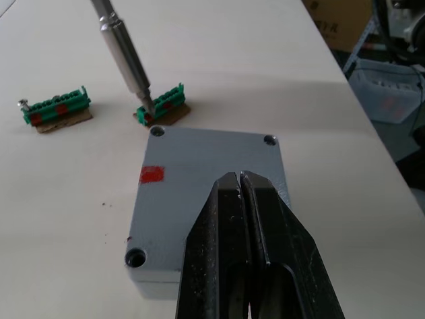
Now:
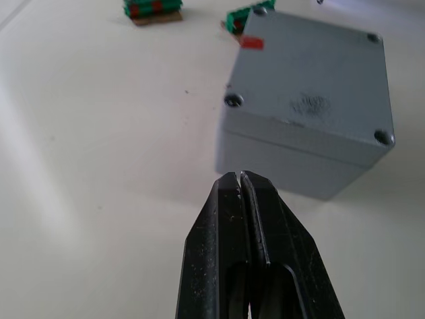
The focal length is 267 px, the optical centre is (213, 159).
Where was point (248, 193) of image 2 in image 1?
on the gripper
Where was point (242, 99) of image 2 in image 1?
[145, 253]
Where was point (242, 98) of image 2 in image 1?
[145, 252]
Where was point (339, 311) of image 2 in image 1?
on the gripper
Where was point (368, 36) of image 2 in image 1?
[265, 139]
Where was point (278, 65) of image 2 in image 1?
[180, 197]
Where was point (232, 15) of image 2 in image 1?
[142, 111]
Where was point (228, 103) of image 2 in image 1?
[130, 263]
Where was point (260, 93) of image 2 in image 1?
[164, 240]
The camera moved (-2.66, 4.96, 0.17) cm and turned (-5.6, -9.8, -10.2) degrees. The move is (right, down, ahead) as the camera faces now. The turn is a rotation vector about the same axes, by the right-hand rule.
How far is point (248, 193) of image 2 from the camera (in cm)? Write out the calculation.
In image 1: it moves with the camera, so can't triangulate
Depth by eye ≈ 8.0 cm
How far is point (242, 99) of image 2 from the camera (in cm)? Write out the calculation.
In image 1: (145, 253)
Lens distortion: small
Without the rotation = (145, 253) rotated by (5.6, 9.8, 10.2) degrees = (181, 213)
Disparity in y = 213 - 99 = 114 px
Pixels from centre = 213 - 159 = 54 px
Depth = (focal length × move down - pixels from centre × move ahead) / disparity = (267 × 4.96 - 54 × 0.17) / 114 = (1324.32 - 9.18) / 114 = 1315.14 / 114 = 11.5 cm
